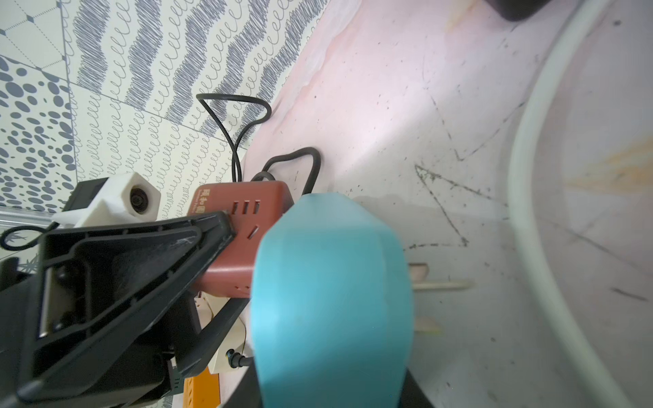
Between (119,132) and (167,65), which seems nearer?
(167,65)

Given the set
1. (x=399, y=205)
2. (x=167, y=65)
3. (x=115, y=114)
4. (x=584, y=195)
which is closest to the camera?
(x=584, y=195)

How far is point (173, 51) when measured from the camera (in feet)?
1.128

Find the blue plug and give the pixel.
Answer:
(332, 283)

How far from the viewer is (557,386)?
0.244 feet

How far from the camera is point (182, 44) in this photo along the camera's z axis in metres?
0.340

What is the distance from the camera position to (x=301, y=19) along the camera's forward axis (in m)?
0.349

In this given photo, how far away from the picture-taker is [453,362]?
99 millimetres

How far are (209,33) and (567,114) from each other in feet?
1.360

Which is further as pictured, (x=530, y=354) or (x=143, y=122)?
(x=143, y=122)

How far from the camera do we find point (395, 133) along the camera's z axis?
15.2 centimetres

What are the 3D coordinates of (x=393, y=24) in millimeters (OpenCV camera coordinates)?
(56, -128, 179)

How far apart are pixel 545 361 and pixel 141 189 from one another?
0.851 ft

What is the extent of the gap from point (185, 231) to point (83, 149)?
50.1 cm

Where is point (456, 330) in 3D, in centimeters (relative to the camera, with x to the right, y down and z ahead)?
(5.9, 5.4, 10.1)

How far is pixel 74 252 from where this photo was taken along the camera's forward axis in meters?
0.119

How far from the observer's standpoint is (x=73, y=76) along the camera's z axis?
346 mm

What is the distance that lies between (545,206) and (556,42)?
0.064 meters
